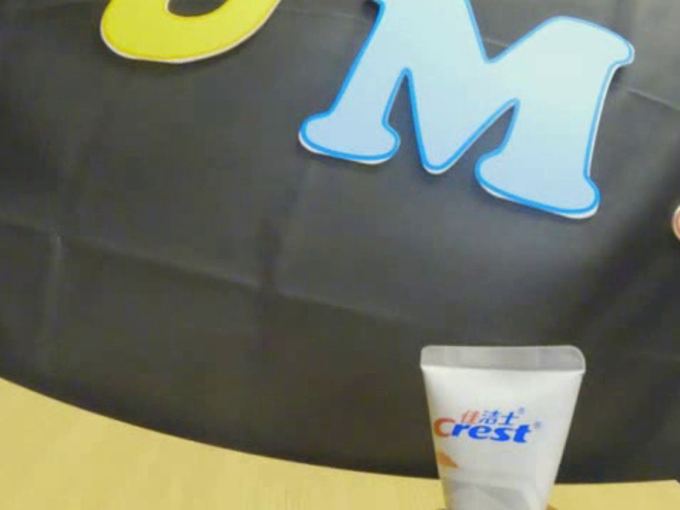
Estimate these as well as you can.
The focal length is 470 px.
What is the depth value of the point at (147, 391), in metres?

0.593 m.

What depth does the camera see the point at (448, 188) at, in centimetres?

58.2 cm.

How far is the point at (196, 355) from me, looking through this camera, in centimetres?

59.2 cm.

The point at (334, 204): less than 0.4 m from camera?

No.

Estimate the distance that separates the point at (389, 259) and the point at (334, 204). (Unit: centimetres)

10.8 cm.

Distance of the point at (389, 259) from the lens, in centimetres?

58.4 cm.

